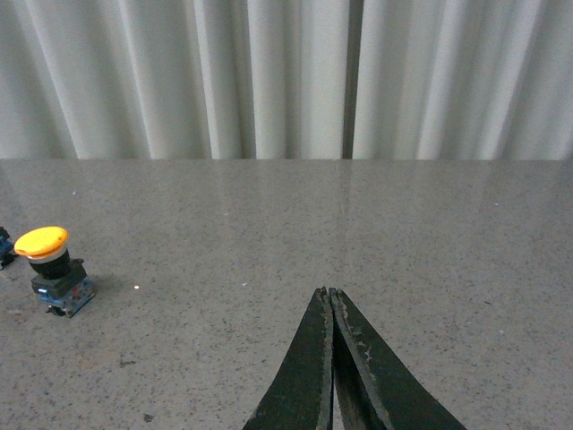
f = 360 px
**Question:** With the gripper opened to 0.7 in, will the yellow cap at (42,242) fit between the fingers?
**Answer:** no

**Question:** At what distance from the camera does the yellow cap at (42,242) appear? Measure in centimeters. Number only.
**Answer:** 29.2

